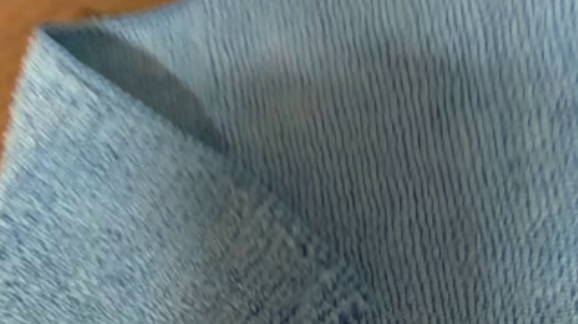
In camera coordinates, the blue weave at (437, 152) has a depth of 116 mm.
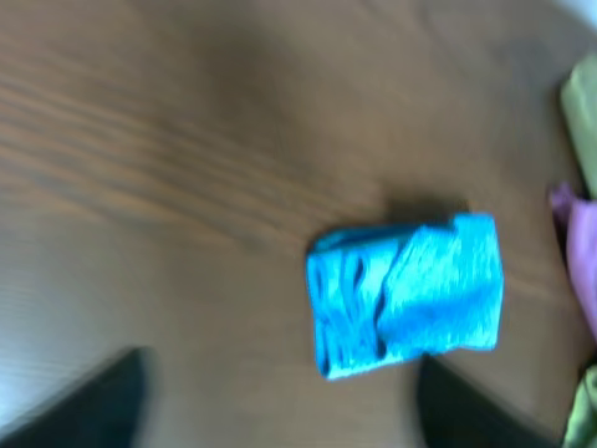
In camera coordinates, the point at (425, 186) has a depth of 363 mm.
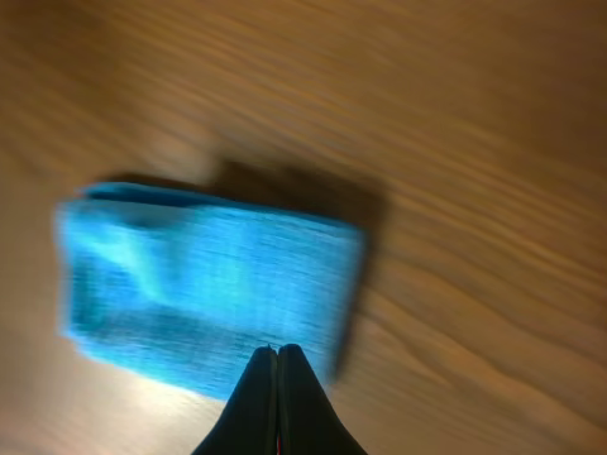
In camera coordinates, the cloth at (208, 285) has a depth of 215 mm.
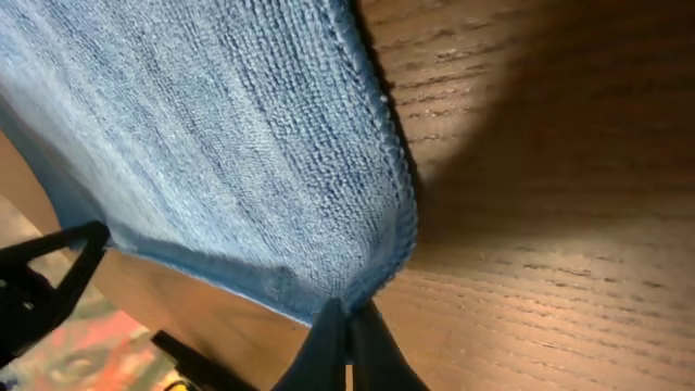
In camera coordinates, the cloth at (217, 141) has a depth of 111 mm.
